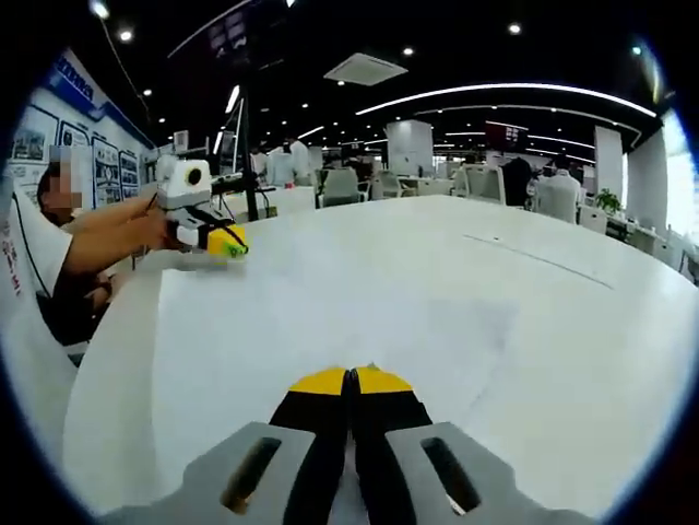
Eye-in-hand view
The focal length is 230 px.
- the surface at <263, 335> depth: 161mm
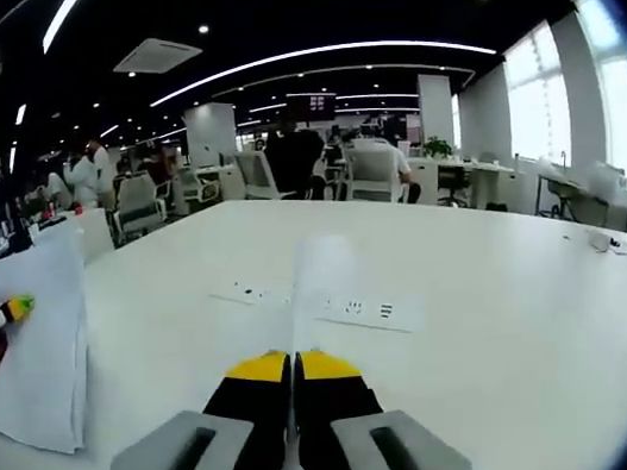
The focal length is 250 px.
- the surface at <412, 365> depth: 212mm
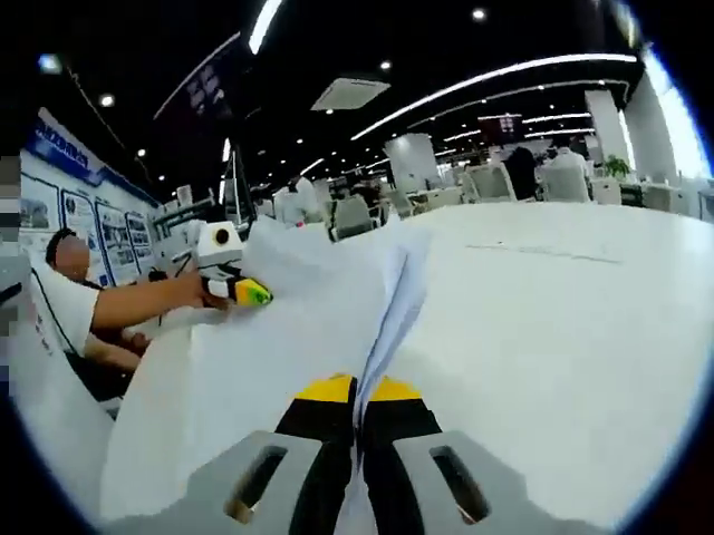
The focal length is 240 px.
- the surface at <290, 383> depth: 165mm
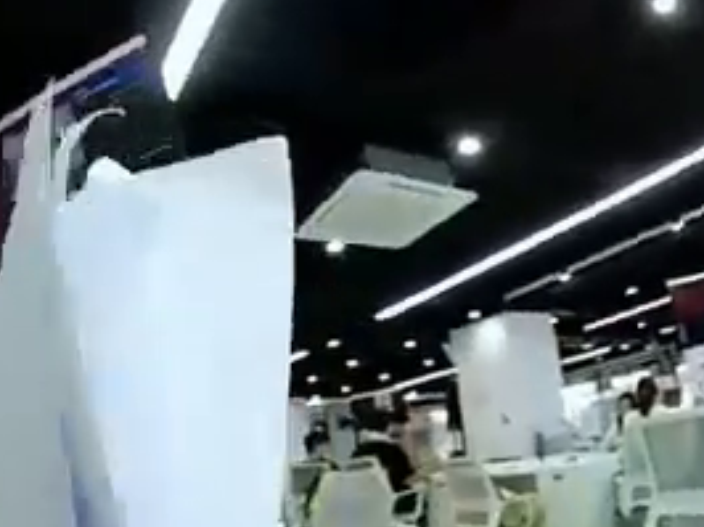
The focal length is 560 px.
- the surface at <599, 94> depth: 3382mm
